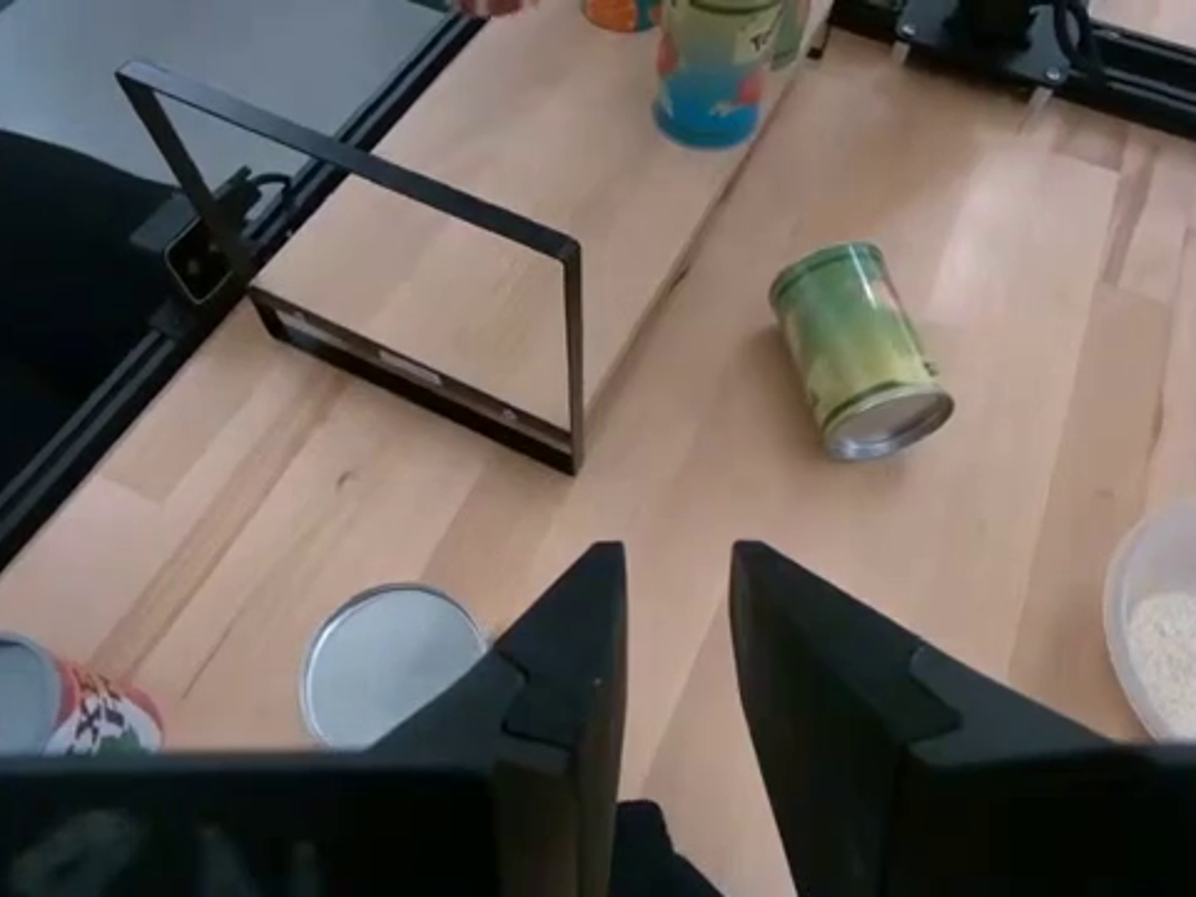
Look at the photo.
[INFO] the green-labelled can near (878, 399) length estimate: 114 mm
